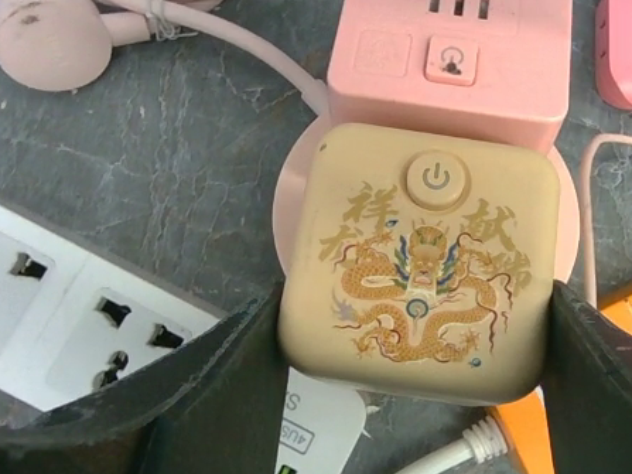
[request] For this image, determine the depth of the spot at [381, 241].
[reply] Roughly 0.126 meters.
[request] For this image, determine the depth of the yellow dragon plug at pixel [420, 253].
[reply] Roughly 0.124 meters.
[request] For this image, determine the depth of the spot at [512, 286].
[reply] Roughly 0.120 meters.
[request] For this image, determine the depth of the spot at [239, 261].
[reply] Roughly 0.236 meters.
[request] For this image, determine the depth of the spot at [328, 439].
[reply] Roughly 0.195 meters.
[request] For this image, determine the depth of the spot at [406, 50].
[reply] Roughly 0.137 meters.
